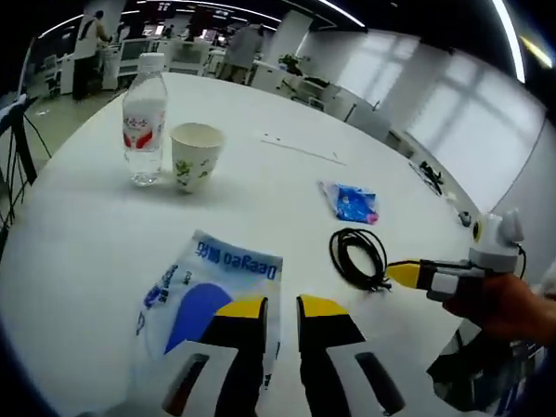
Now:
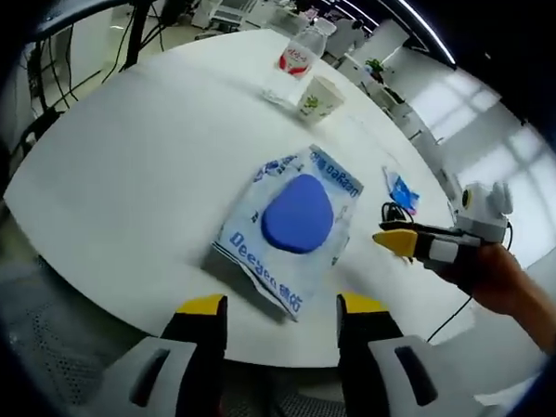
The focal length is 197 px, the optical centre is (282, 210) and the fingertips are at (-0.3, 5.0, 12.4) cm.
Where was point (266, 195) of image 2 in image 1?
[159, 338]
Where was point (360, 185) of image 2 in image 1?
[276, 259]
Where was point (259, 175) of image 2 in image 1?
[140, 320]
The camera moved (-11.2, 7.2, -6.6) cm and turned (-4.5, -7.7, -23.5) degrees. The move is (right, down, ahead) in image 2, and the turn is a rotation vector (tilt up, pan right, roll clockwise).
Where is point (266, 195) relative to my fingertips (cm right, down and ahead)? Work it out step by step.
In image 1: (159, 338)
Lens distortion: too large to triangulate
Estimated depth ~ 20.9 cm
Right of the camera = (x - centre x) * depth / focal length = (266 - 282) * 20.9 / 197 = -1.7 cm
Down from the camera = (y - centre y) * depth / focal length = (195 - 210) * 20.9 / 197 = -1.6 cm
Offset = (right, down, depth) - fingertips = (-1.7, -1.6, 20.9) - (-0.3, 5.0, 12.4) = (-1.4, -6.6, 8.5) cm
Between the fingers? no
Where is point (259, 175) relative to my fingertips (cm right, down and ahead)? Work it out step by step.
In image 1: (140, 320)
Lens distortion: too large to triangulate
Estimated depth ~ 21.1 cm
Right of the camera ~ -2.5 cm
Down from the camera ~ -3.9 cm
Offset = (right, down, depth) - fingertips = (-2.5, -3.9, 21.1) - (-0.3, 5.0, 12.4) = (-2.2, -8.9, 8.7) cm
Between the fingers? no
